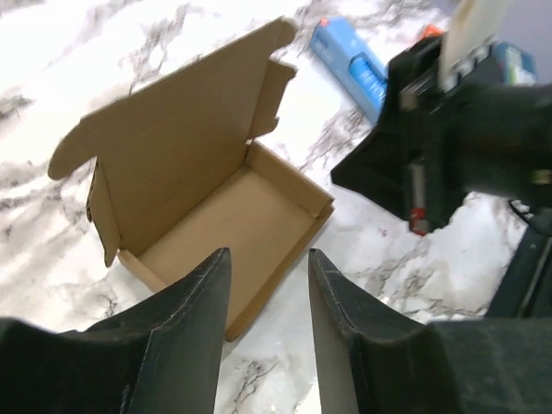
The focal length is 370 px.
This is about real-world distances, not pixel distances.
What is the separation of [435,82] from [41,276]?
248 millimetres

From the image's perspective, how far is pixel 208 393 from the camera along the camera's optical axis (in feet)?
0.33

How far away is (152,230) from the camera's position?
9.41 inches

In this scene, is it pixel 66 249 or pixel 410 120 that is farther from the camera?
pixel 66 249

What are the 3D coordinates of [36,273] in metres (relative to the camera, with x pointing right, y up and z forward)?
(-0.148, -0.041, 0.226)

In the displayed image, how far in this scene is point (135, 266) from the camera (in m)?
0.22

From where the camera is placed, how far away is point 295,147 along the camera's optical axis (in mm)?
336

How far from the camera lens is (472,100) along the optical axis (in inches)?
6.90

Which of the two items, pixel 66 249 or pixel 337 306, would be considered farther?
pixel 66 249

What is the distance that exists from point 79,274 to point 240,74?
0.16 m

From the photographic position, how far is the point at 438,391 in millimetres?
31

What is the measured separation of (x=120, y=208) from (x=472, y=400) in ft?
0.64

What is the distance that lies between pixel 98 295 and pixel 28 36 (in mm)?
243

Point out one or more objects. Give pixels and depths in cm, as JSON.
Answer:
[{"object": "paper box", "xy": [217, 207], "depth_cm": 28.2}]

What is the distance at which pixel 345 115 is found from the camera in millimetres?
376

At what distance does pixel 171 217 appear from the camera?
252 millimetres

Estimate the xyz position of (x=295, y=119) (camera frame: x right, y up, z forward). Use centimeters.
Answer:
(1.9, 8.5, 35.4)

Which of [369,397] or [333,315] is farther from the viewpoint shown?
[333,315]
